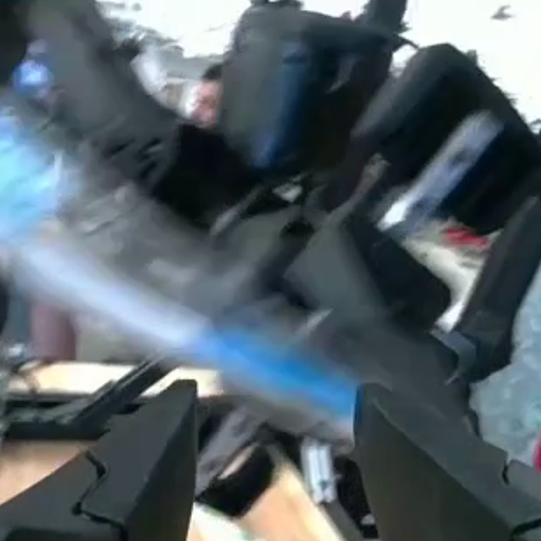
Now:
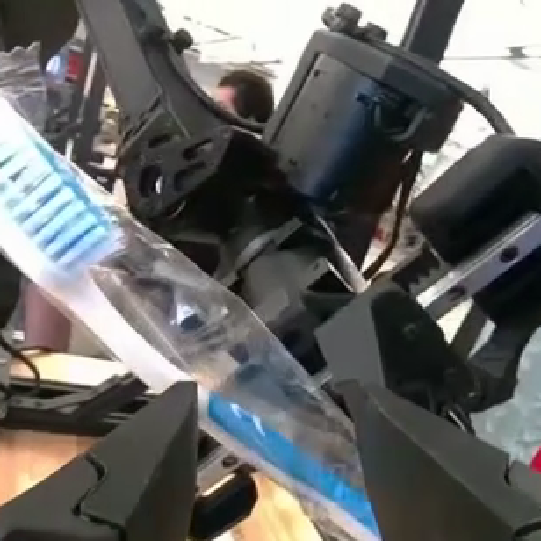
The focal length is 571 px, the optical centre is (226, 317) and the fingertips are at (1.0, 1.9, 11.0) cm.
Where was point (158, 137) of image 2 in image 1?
[114, 149]
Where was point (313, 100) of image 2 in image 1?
[248, 73]
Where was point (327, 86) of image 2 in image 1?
[258, 56]
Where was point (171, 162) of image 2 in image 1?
[128, 167]
